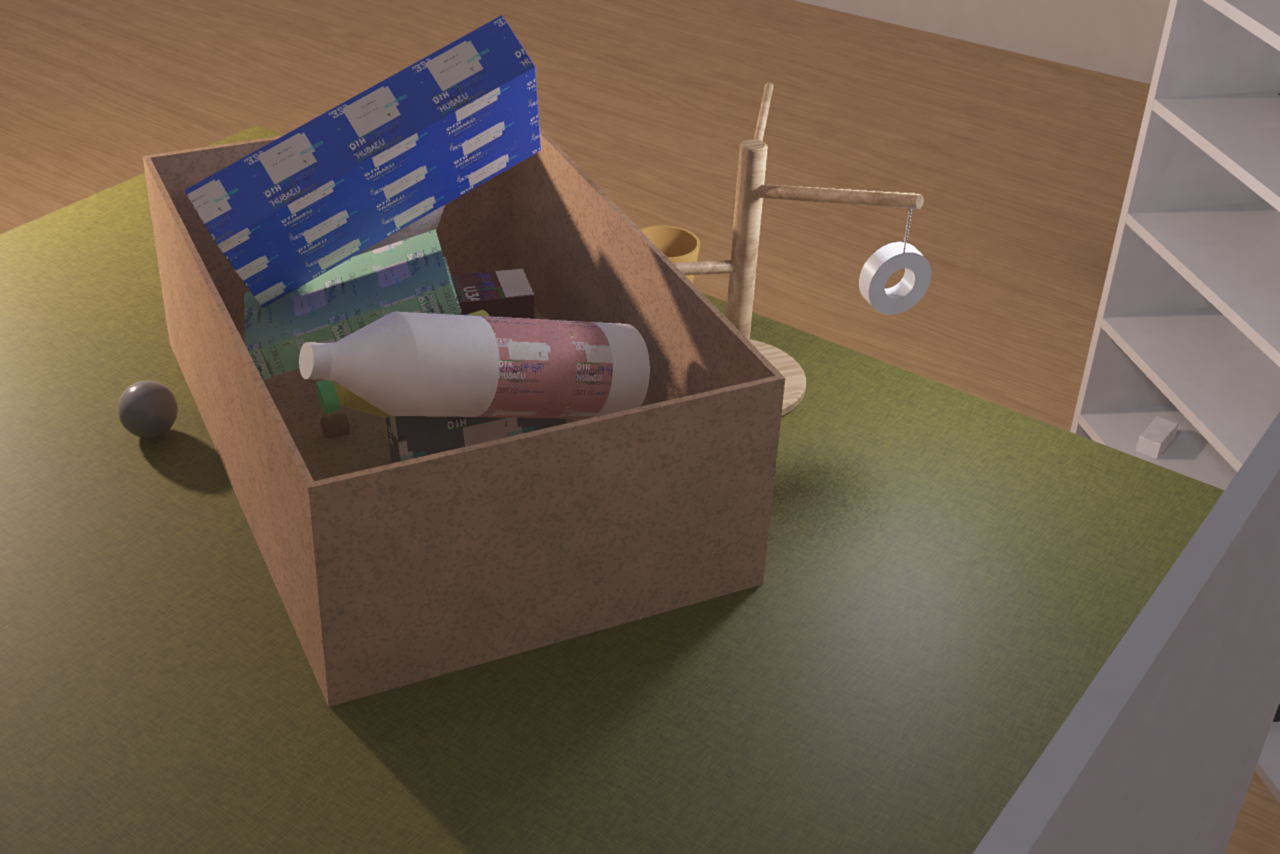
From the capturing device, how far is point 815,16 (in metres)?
4.517

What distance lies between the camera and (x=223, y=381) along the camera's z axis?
1450mm

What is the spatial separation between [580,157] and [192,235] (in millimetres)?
2085

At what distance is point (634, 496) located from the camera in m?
1.329

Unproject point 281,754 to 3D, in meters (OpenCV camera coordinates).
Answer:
(-0.279, 0.255, 1.262)

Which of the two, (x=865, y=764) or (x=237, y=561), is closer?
(x=865, y=764)

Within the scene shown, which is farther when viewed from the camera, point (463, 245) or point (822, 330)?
point (822, 330)

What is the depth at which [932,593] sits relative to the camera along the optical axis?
4.772ft

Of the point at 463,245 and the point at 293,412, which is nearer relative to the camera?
the point at 293,412

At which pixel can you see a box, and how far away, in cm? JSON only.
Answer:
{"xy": [374, 163], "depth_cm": 136.5}

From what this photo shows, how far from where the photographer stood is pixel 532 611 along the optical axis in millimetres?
1348

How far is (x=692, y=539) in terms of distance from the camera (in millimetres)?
1385

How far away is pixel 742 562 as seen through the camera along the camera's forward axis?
4.686ft

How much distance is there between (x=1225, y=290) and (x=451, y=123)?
123.6cm

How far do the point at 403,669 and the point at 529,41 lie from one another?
319.6 cm

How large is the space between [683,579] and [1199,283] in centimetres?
111.8

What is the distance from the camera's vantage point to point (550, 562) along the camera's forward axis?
132.7 cm

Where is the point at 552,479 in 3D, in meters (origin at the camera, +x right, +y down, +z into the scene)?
(-0.069, 0.041, 1.280)
